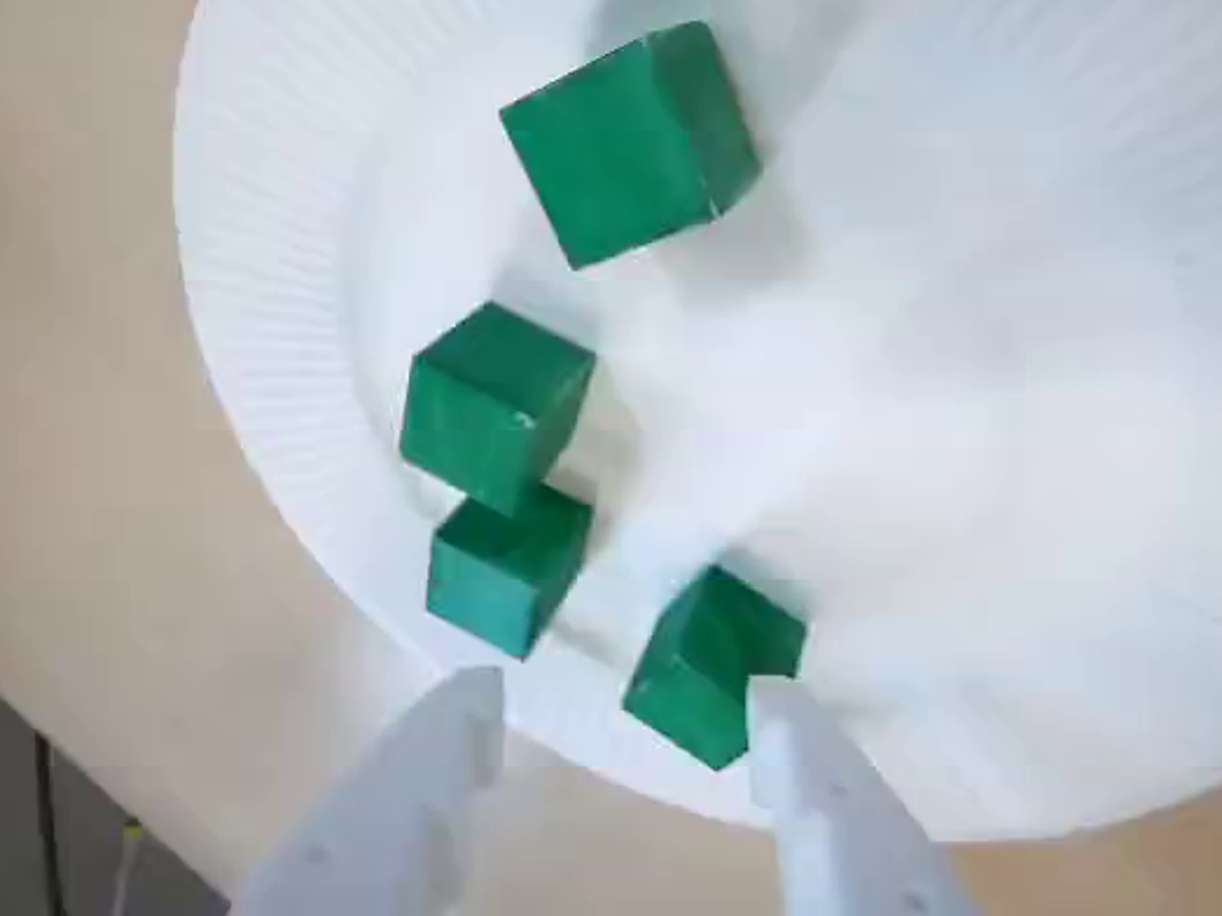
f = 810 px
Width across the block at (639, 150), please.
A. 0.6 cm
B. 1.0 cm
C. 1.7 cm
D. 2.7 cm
D
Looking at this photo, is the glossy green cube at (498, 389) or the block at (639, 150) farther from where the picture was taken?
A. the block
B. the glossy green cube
B
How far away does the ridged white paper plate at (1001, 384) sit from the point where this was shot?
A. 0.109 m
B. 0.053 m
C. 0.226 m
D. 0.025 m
A
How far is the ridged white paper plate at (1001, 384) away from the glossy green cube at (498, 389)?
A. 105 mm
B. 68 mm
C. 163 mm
B
